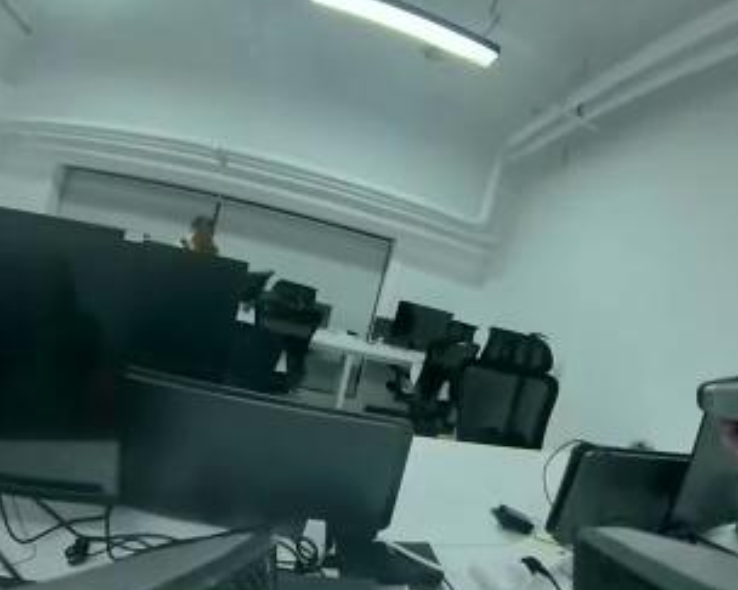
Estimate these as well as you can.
between the spot at column 644, row 134 and the spot at column 467, row 103 which is further from camera
Answer:
spot at column 467, row 103
What distance is the spot at column 588, row 319 from the camera at in cm? No need to be exact.
Answer:
207
Can you tell how far the spot at column 273, row 95 is from the camera in cm? No need to be exact.
Answer:
344
Out of the spot at column 304, row 443 and the spot at column 637, row 76, which is closer in?
Answer:
spot at column 304, row 443
How far do you reckon the spot at column 644, row 134 is from the spot at column 304, row 443 in cm? No need to be exact.
Answer:
271
How far is the spot at column 372, row 574 from where the picture was taken in cm? No need to be exact.
Answer:
49
